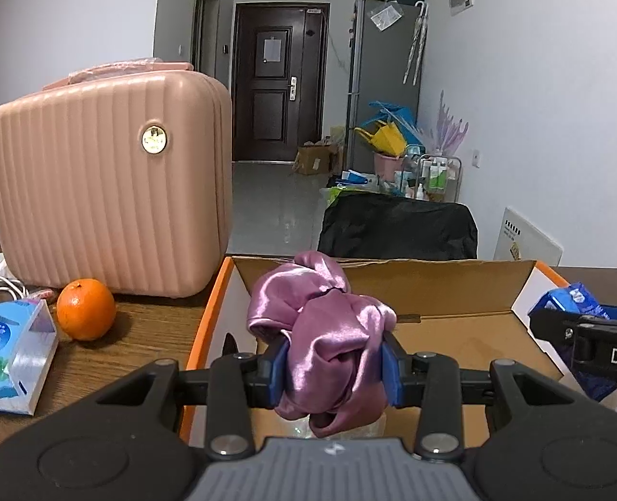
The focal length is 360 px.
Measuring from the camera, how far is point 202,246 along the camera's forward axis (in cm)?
33.8

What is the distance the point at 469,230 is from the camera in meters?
1.04

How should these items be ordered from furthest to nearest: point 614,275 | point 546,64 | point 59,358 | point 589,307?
1. point 546,64
2. point 614,275
3. point 59,358
4. point 589,307

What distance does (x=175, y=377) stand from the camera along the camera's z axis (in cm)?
9.0

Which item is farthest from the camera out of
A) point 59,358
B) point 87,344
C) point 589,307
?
point 87,344

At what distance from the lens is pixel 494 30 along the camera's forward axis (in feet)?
4.22

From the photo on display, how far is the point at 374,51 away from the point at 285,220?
150.3 centimetres

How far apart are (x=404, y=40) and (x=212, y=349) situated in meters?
2.85

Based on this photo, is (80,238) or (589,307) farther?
(80,238)

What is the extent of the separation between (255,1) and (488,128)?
3.61m

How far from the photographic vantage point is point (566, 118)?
88.3 centimetres

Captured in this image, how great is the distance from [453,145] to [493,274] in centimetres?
180.2

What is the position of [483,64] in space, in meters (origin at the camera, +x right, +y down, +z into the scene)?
(0.844, -0.924, 1.445)

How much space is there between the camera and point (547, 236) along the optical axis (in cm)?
101.6

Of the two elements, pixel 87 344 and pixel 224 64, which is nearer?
pixel 87 344

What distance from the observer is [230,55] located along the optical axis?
393.8 cm

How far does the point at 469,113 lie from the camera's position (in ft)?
5.47

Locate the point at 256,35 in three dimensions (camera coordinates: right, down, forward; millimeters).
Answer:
(-685, -2651, 3868)

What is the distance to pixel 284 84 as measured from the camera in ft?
13.60

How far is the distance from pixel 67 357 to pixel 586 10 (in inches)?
55.33

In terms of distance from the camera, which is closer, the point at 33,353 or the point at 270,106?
the point at 33,353

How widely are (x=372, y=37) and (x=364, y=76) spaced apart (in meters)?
0.33

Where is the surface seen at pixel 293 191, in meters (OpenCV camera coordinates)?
(-0.146, -0.577, 3.481)
